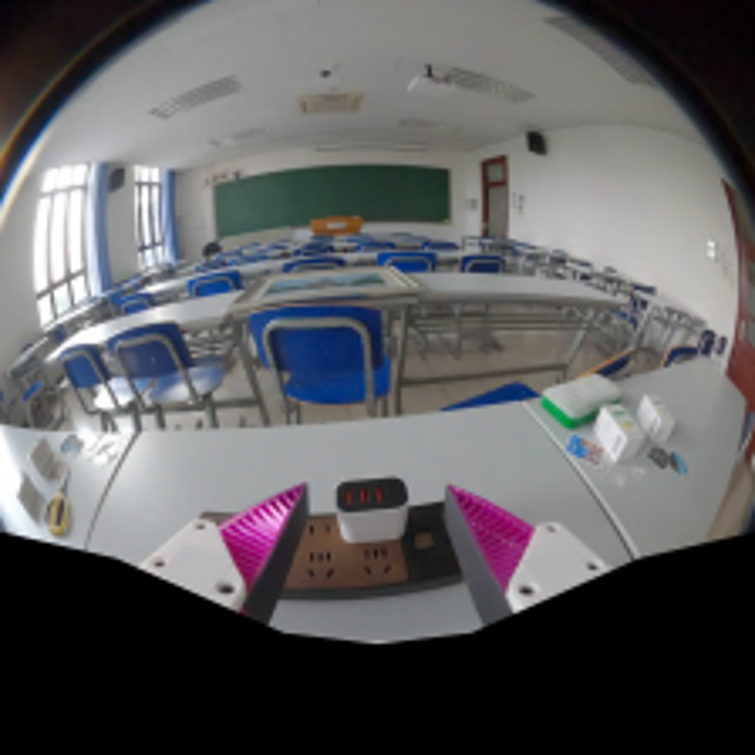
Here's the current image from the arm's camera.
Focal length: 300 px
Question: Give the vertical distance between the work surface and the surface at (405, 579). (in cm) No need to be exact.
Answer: 3

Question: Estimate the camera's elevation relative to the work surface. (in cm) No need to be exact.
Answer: 25

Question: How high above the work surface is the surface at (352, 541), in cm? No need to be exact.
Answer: 4

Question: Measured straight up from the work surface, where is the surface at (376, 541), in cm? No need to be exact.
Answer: 3

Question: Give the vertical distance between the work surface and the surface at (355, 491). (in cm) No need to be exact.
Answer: 8

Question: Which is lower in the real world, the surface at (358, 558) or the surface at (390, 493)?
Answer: surface at (358, 558)

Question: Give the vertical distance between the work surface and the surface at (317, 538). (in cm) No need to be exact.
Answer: 3

